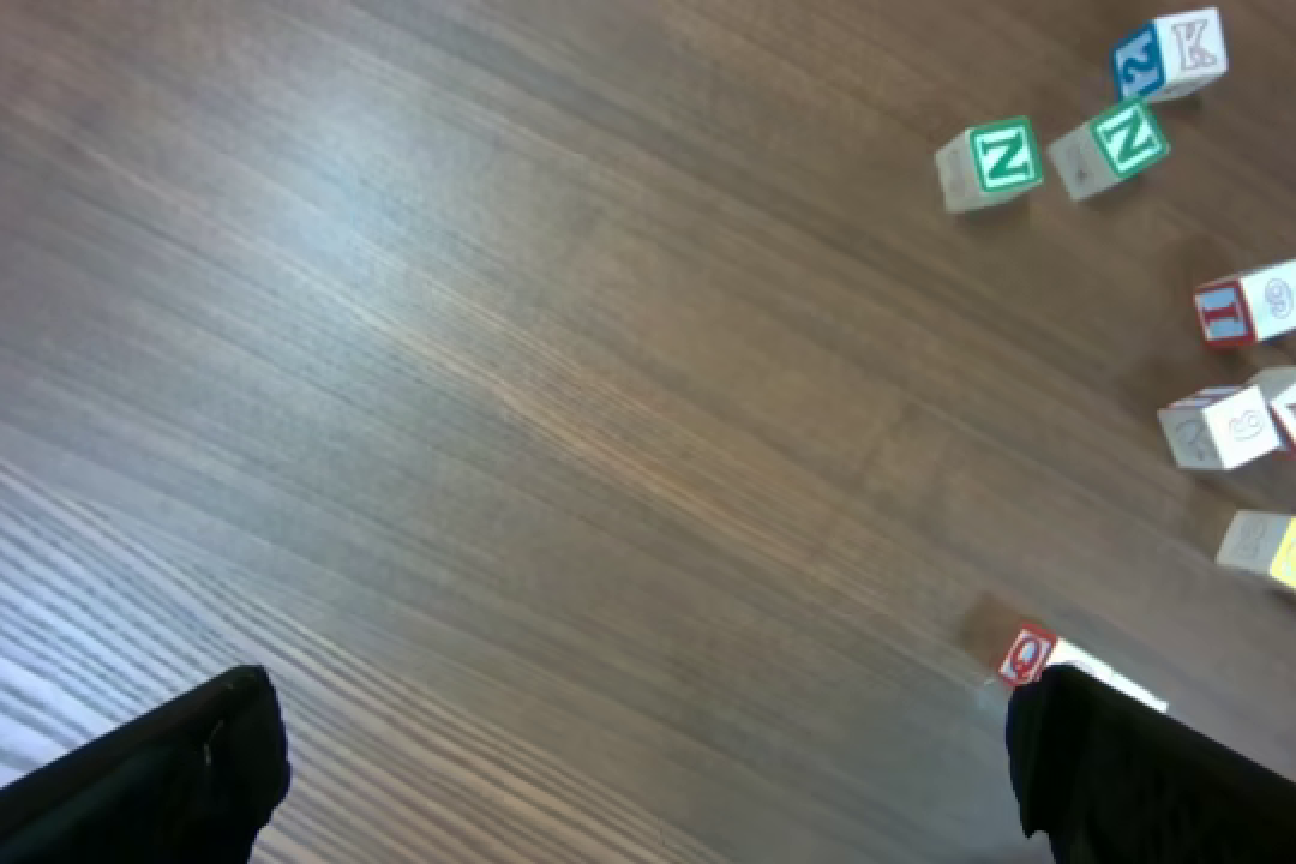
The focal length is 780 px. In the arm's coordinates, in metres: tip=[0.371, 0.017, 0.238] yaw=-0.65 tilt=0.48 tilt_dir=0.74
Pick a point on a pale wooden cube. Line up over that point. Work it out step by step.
Pale wooden cube: at (1220, 428)
Spot straight below the gripper: (601, 519)
Error right in the image ~ 0.272 m
Error up in the image ~ 0.044 m
Image right, in the arm's axes = (cos(yaw), sin(yaw)) = (cos(-0.65), sin(-0.65)) = (0.796, -0.605)
Image up, in the arm's axes = (-sin(yaw), cos(yaw)) = (0.605, 0.796)
Move = error right * image right + error up * image up = 0.272 * (0.796, -0.605) + 0.044 * (0.605, 0.796) = (0.243, -0.130) m
New position = tip + move = (0.371, 0.017) + (0.243, -0.130) = (0.614, -0.113) m
Distance to move = sqrt(0.243**2 + (-0.130)**2) = 0.276 m
Already lined up (within 0.02 m)? 0.276 >= 0.02, so no
